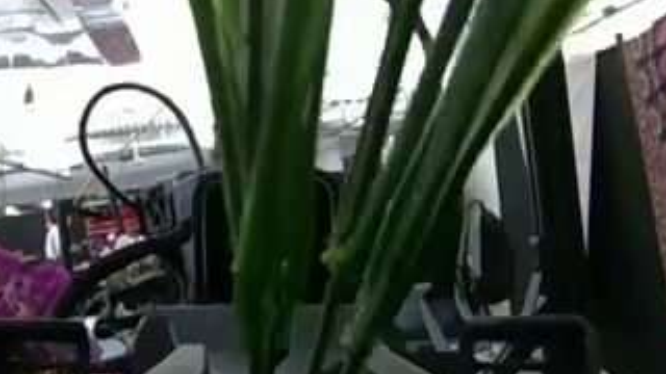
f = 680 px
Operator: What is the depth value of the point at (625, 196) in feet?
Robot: 10.7 ft
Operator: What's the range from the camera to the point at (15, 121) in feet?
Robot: 16.0 ft
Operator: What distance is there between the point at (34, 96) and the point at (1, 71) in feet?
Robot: 1.0 ft
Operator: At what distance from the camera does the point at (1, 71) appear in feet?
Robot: 15.8 ft
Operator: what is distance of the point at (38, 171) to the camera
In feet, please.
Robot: 16.0 ft
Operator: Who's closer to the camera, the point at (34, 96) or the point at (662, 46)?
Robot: The point at (662, 46)
